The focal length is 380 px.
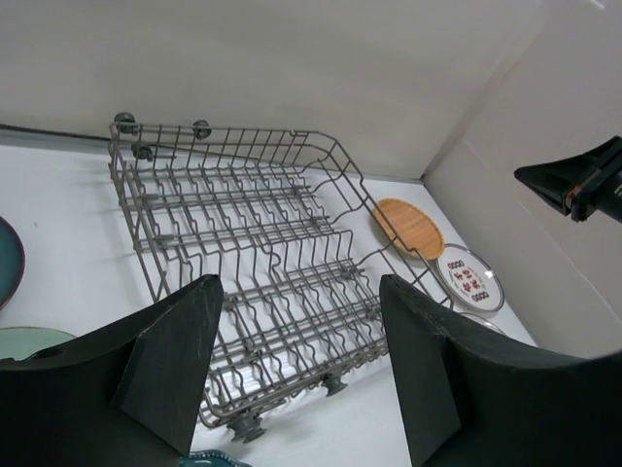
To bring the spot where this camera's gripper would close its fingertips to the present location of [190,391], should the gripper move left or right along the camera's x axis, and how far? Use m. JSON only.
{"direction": "left", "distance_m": 0.031}

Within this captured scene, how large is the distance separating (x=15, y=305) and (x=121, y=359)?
46.3cm

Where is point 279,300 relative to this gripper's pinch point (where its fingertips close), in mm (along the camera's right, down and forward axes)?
(-47, 78, 437)

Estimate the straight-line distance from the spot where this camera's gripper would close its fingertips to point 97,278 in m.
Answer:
0.434

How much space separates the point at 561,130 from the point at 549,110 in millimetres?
54

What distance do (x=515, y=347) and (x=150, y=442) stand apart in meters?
0.082

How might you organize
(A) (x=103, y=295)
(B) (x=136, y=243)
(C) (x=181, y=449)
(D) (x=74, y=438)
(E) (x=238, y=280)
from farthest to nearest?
(E) (x=238, y=280) → (B) (x=136, y=243) → (A) (x=103, y=295) → (C) (x=181, y=449) → (D) (x=74, y=438)

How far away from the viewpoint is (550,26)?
0.794m

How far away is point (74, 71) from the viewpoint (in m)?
0.544

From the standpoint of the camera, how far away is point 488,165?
3.070 feet

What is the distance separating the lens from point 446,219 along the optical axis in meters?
0.987

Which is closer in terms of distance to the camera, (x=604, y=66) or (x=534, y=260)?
(x=604, y=66)

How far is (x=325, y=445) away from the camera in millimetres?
477

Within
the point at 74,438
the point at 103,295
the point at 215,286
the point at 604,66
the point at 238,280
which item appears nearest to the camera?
the point at 74,438

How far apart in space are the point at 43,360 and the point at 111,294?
0.465 metres

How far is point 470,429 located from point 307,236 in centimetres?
63.3

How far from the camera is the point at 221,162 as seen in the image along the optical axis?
733 mm

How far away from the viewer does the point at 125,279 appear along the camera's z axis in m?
0.501

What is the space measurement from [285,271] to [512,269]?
0.579 metres

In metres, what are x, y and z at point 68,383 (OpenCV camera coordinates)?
(-0.038, 0.022, 0.058)

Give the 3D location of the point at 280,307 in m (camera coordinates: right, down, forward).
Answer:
(-0.051, 0.105, 0.579)

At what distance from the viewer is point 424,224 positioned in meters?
0.878

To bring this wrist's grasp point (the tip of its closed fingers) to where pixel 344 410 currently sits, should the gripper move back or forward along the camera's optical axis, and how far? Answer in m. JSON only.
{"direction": "forward", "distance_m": 0.370}

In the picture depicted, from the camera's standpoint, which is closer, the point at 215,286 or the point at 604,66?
the point at 215,286

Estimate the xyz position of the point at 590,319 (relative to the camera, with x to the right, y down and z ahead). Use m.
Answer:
(0.558, 0.162, 0.759)

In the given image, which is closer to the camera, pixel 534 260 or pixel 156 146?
pixel 156 146

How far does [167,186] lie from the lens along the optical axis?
0.634 m
